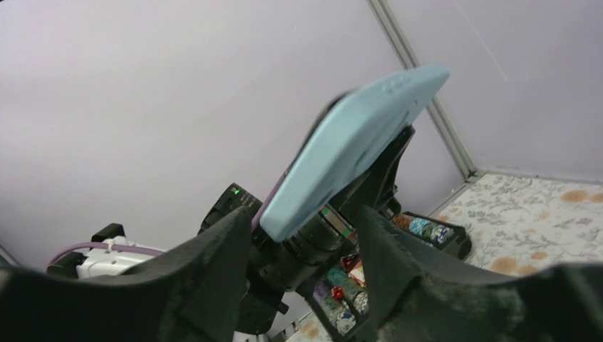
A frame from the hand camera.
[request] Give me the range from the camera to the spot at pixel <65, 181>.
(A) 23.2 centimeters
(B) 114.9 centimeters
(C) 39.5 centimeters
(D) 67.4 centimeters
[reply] (D) 67.4 centimeters
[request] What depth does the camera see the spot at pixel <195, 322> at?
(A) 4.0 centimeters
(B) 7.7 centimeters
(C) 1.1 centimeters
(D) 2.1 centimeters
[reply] (B) 7.7 centimeters
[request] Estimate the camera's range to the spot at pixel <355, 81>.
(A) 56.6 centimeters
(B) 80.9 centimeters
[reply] (B) 80.9 centimeters
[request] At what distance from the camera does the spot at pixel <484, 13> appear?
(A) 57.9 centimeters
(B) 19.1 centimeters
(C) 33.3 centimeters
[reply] (A) 57.9 centimeters
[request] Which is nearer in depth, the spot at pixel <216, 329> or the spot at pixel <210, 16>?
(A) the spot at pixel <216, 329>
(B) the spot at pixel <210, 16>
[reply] (A) the spot at pixel <216, 329>
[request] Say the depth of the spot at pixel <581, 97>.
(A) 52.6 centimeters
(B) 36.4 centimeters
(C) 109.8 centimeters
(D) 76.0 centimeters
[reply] (A) 52.6 centimeters
